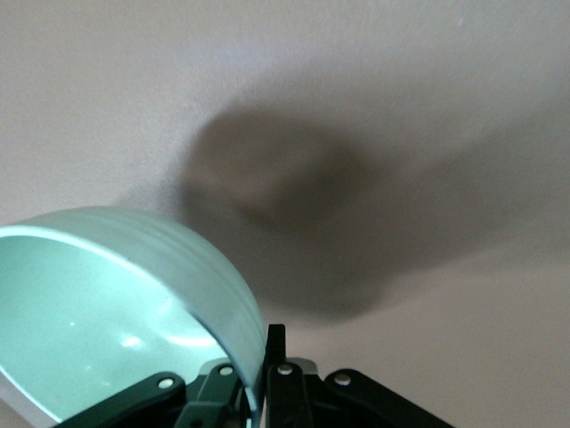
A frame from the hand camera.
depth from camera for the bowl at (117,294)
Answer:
around 0.168 m
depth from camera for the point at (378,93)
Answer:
around 0.141 m
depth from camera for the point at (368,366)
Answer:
around 0.214 m
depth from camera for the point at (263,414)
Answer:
around 0.116 m
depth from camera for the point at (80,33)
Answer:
around 0.166 m
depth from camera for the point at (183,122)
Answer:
around 0.173 m
